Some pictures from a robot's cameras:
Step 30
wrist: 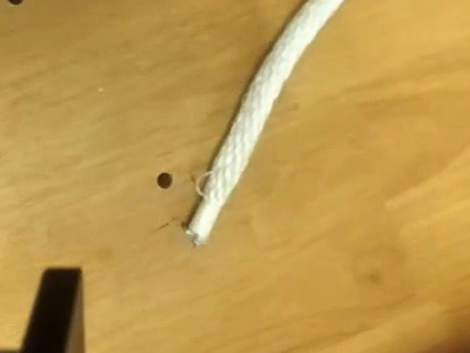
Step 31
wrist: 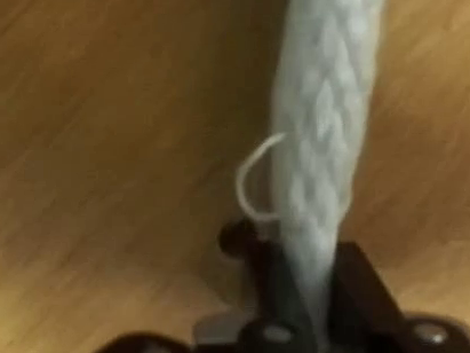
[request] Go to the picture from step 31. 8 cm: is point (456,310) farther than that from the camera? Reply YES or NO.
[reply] YES.
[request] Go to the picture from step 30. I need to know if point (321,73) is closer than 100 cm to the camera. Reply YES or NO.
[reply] YES.
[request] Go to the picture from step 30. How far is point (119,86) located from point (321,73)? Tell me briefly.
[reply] distance from point (119,86) to point (321,73) is roughly 11.8 cm
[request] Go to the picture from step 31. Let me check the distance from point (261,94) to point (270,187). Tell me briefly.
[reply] The Euclidean distance from point (261,94) to point (270,187) measures 2.0 cm.
